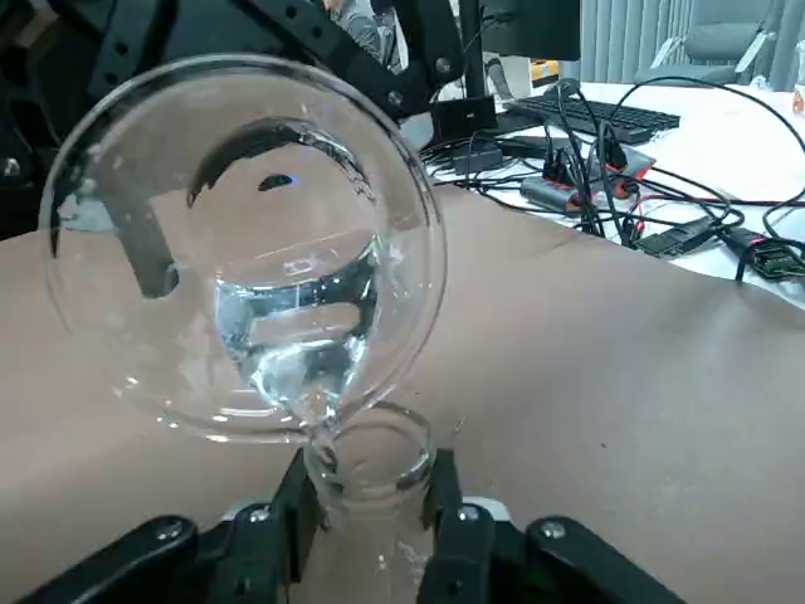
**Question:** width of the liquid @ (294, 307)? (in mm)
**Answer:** 60 millimetres

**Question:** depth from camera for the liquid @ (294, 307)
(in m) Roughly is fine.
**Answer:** 0.19 metres

